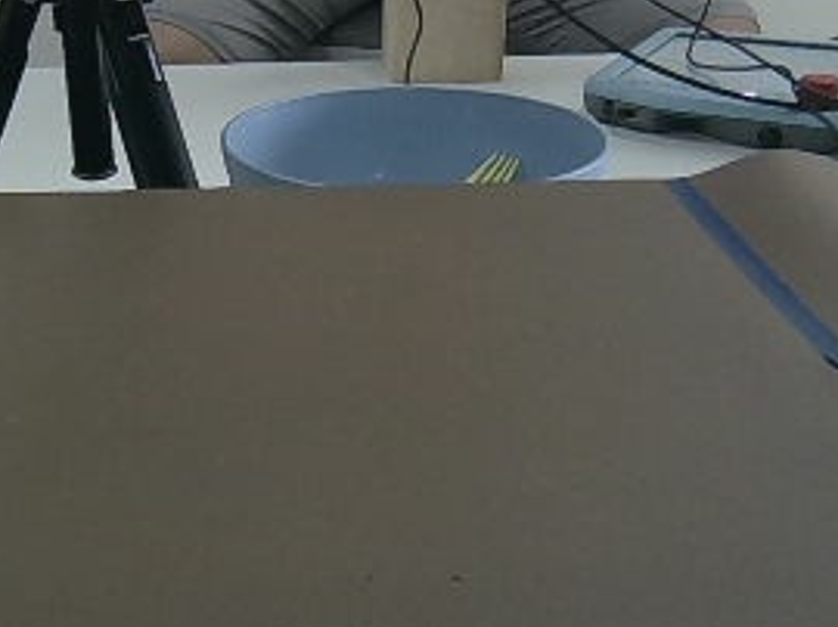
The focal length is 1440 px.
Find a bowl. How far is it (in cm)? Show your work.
Pixel: (370, 135)
Endpoints: (221, 136), (603, 136)
Size in the image = 603 − 221 = 382 px
Real size ≈ 19.6 cm
Depth = focal length × real size ÷ size in the image = 1440 × 19.6 ÷ 382 = 73.9 cm
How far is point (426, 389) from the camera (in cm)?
46.2
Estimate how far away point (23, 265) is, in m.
0.569
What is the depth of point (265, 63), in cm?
141.8
